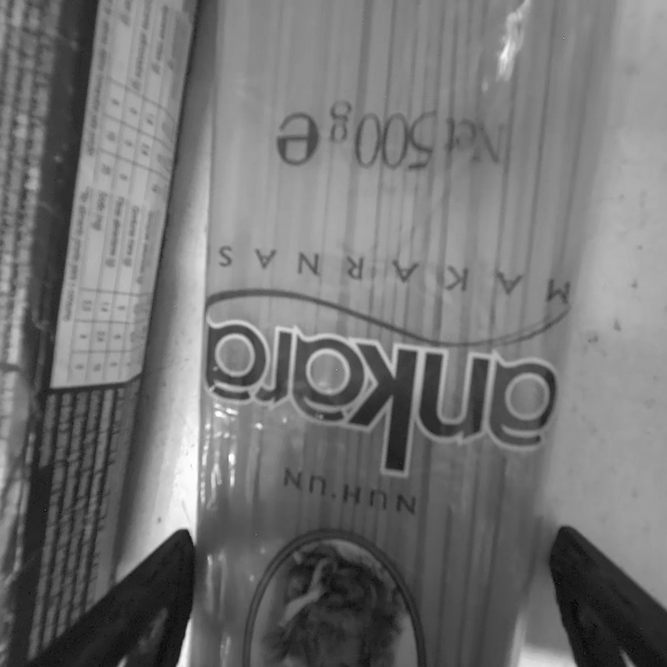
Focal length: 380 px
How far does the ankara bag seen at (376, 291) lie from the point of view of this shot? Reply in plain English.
The ankara bag seen at (376, 291) lies at roughly 7.3 cm from the camera.
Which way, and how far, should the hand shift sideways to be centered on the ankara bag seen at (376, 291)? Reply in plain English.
The left-right offset of the ankara bag seen at (376, 291) with respect to the end effector is 0.3 cm to the right.
